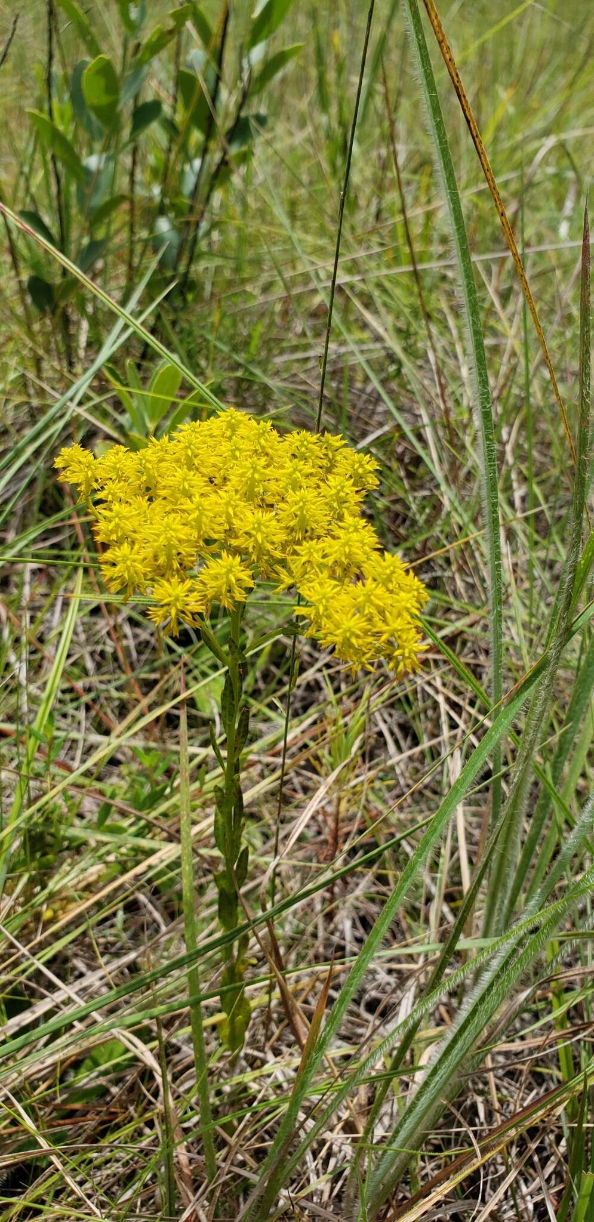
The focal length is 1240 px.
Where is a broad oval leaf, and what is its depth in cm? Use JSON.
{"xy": [81, 102], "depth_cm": 53.8}
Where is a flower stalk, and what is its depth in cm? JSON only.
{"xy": [233, 838], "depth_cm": 32.7}
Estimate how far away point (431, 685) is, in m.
0.513
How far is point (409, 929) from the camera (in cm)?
44.4
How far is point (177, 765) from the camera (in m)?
0.485
